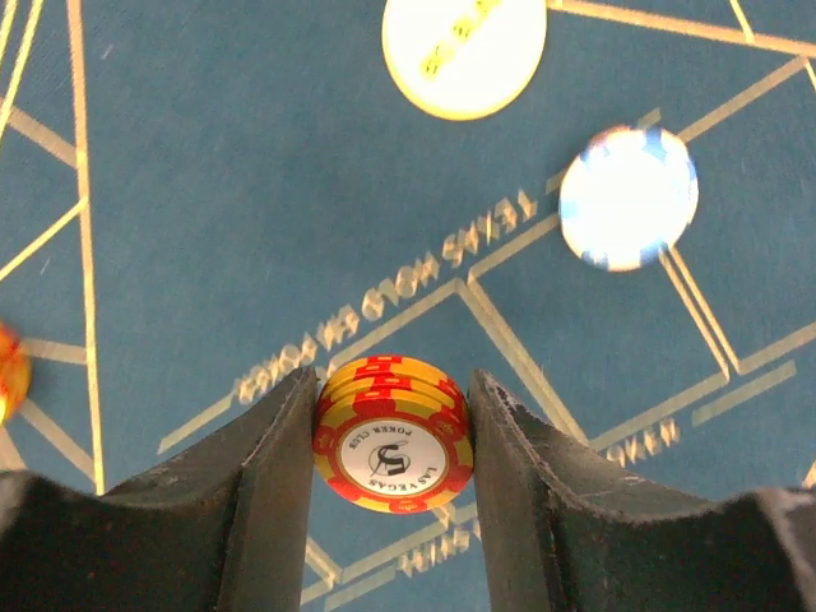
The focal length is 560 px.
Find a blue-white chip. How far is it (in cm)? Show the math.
Location: (626, 203)
Edge pixels: (629, 128), (629, 269)
Span in the image = 269 - 128 = 141 px
True span ≈ 4.3 cm
Depth = focal length × true span / span in the image = 560 × 4.3 / 141 = 17.1 cm
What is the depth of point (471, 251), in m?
0.19
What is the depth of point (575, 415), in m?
0.21
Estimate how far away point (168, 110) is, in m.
0.18
